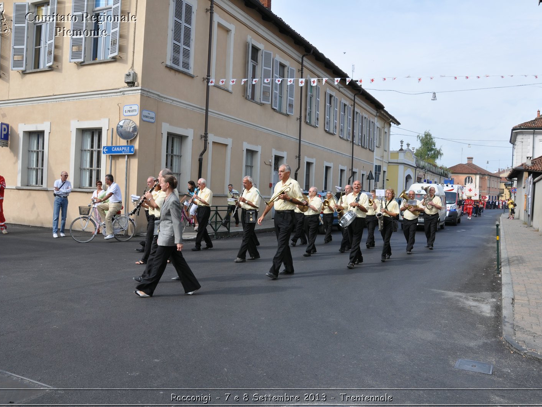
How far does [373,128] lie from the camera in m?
39.8

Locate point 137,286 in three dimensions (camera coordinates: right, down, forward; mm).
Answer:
(-1897, 1177, 6871)

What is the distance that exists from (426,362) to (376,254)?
837cm

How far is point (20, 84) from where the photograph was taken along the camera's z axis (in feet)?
56.1

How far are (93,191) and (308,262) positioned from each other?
797 centimetres

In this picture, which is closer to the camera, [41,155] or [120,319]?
[120,319]

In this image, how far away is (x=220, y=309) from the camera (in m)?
6.31

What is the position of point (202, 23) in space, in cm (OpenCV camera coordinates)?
(-244, -638, 1711)

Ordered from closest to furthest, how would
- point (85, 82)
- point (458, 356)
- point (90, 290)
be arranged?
point (458, 356) < point (90, 290) < point (85, 82)

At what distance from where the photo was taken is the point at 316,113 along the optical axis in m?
27.5

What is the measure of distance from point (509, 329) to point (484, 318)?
2.69ft

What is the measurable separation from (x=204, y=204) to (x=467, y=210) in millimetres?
36583

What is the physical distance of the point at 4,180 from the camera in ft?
46.2

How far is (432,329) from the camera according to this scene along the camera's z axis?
5.76 meters

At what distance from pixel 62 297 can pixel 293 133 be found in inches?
762

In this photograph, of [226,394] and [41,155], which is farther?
[41,155]

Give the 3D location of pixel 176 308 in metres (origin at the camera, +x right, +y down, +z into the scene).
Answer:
(-1.23, 1.36, 6.29)

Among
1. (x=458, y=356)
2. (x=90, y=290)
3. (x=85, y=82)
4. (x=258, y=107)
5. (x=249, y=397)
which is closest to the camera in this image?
(x=249, y=397)

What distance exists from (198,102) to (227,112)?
1.98 metres

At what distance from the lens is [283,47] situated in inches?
909

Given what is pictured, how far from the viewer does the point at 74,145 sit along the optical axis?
1570 cm

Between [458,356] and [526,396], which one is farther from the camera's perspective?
[458,356]

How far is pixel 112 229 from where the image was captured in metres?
13.3
